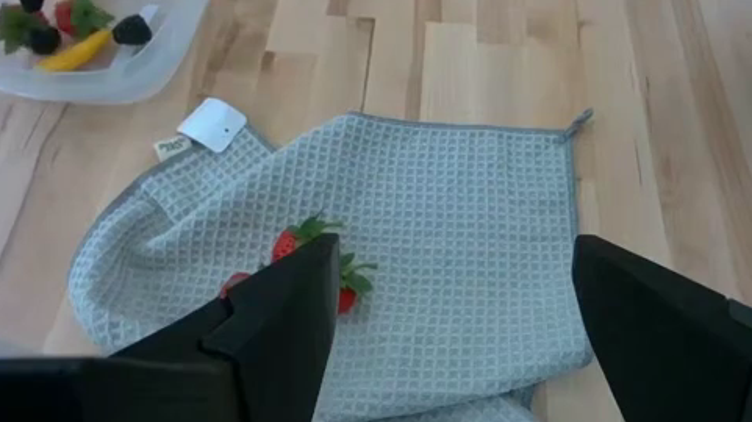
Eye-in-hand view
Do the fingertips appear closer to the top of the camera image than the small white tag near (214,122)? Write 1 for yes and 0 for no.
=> 0.
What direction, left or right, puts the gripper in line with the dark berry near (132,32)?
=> Left, I think.
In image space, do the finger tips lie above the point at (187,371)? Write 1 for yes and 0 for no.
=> 1.
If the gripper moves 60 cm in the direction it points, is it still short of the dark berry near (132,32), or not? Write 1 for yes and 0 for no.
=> 0
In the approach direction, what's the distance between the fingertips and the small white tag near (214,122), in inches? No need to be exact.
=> The small white tag near (214,122): 10 in.
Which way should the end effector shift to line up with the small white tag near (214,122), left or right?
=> Left, I think.
